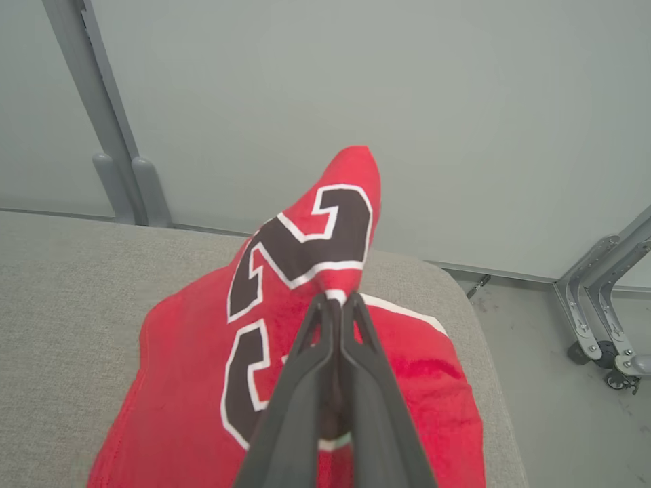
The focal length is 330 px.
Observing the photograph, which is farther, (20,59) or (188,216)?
(188,216)

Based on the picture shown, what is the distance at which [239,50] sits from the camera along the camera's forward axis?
489 millimetres

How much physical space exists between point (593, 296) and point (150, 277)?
91.5 cm

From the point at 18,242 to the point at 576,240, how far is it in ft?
2.904

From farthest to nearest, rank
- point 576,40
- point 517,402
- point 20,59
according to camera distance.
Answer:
point 517,402 → point 20,59 → point 576,40

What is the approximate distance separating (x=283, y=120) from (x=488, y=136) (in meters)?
0.326

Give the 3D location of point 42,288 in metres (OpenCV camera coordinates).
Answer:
(-0.243, 0.038, 0.282)

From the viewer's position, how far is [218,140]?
593 mm

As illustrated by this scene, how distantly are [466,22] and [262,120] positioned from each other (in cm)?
31.7

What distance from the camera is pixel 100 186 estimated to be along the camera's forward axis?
671 mm

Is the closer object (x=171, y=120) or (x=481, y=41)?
(x=481, y=41)

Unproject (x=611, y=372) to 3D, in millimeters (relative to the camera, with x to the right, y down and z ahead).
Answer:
(607, 272, 673)

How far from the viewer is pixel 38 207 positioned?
71.5cm

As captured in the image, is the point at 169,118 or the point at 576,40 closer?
the point at 576,40

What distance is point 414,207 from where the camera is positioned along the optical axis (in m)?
0.653

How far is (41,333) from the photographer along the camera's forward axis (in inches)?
9.92

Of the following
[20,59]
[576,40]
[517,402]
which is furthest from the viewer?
[517,402]

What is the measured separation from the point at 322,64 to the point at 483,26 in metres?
0.214

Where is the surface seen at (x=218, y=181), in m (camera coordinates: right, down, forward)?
(-0.205, -0.118, 0.653)

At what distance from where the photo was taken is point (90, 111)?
0.566 meters

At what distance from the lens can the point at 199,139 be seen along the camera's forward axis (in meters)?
0.594

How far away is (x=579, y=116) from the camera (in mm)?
502

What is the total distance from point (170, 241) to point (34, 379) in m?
0.161
